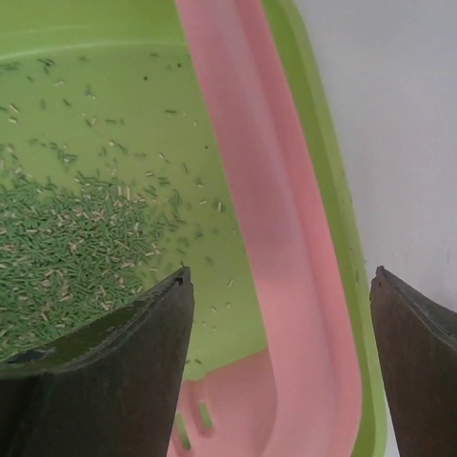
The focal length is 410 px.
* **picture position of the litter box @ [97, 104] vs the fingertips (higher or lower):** higher
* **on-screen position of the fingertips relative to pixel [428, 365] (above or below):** above
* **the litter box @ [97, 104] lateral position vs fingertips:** 12.5 cm to the left
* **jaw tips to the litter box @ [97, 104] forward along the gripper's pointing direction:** 15.6 cm
